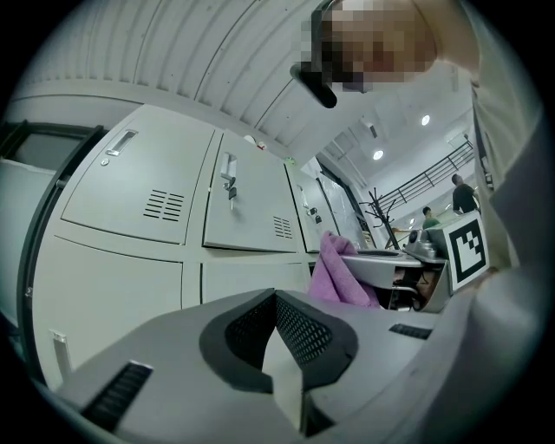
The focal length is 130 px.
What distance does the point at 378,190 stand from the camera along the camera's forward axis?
4.835 metres

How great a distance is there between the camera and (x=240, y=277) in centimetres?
22.2

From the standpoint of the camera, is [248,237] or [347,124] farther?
[347,124]

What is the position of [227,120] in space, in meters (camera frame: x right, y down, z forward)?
(-0.504, -1.006, 1.064)

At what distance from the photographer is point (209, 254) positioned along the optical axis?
0.220 meters

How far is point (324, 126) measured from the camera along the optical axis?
3.833ft

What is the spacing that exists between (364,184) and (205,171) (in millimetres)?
6832

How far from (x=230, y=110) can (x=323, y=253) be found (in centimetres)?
160.1

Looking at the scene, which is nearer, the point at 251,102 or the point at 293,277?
the point at 293,277

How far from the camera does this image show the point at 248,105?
3.486ft

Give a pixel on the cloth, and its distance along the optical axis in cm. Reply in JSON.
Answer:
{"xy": [334, 273], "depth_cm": 13.8}

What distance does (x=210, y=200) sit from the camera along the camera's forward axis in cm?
24.9

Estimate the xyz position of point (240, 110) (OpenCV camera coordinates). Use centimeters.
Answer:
(-39.3, -116.4, 109.4)

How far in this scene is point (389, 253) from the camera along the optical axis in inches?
5.93

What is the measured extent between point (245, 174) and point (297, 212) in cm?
21.6

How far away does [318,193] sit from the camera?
654 millimetres

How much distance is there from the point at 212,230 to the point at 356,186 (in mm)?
6386

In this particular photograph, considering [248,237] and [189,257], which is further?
[248,237]
